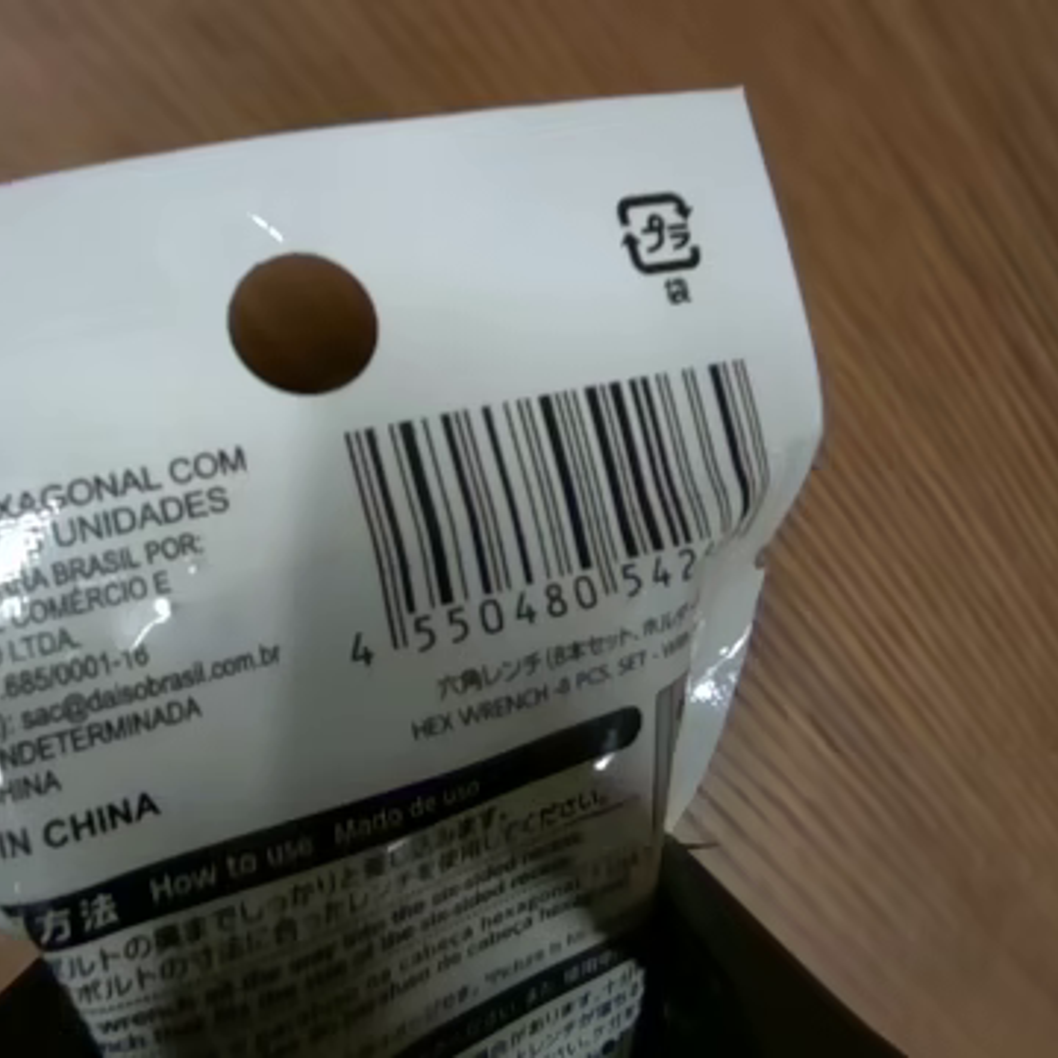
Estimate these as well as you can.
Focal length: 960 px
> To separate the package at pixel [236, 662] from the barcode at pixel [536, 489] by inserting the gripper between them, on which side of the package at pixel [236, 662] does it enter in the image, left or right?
right
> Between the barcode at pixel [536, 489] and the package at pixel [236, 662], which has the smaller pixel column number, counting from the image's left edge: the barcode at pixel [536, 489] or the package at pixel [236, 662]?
the package
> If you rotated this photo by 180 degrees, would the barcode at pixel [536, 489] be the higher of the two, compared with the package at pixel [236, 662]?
no
